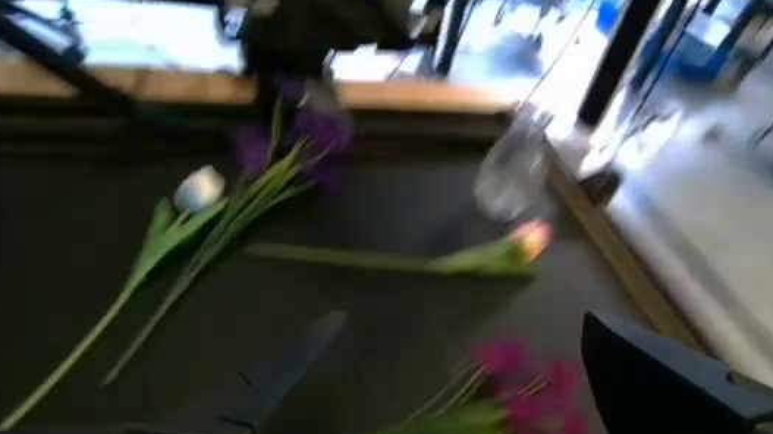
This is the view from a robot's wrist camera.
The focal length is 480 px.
**Question:** How does the arm need to move the fingertips, in the gripper frame, to reach the stem seen at (x=47, y=386)? In millimetres, please. Digits only. Positive means right and up and forward.
**Answer:** -279, -148, 178

**Question:** What's the approach-axis offset to the white tulip seen at (x=200, y=189) from the fingertips? In millimetres, please. Digits only.
**Answer:** 357

**Question:** The white tulip seen at (x=200, y=189) sideways from the fingers: how far? In millimetres, please. Digits only. Use signs: + is right.
**Answer:** -237

